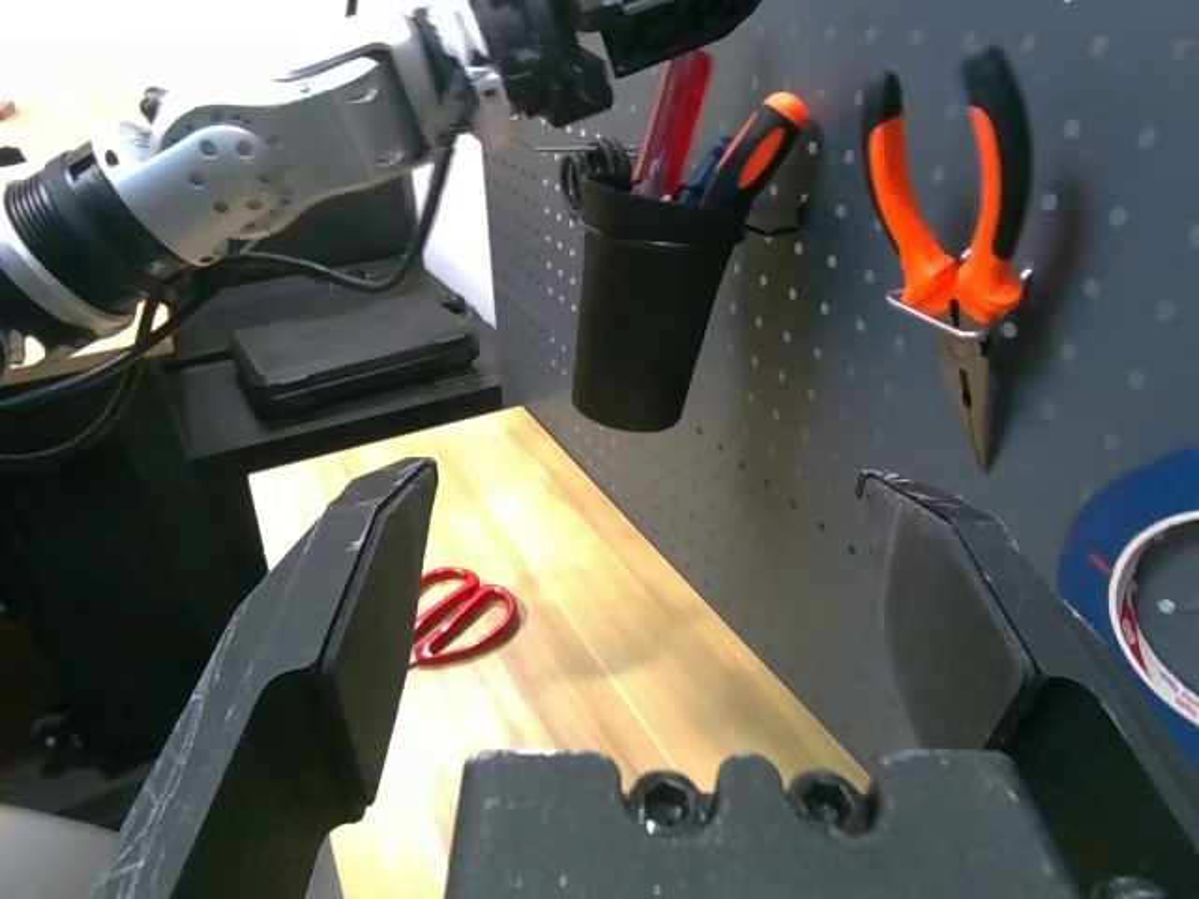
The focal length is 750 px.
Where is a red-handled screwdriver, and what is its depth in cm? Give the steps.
Pixel: (759, 148)
Opposite edges: (735, 141), (776, 169)
Apparent span = √((776 − 735)² + (169 − 141)²) = 50 px
Real span ≈ 2.3 cm
Distance from the camera = focal length × real span / apparent span = 750 × 2.3 / 50 = 34.5 cm
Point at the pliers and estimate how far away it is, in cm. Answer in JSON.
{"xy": [963, 294], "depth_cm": 26.5}
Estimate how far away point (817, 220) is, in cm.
35.9
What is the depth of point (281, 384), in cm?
100.8
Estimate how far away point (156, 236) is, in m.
0.271
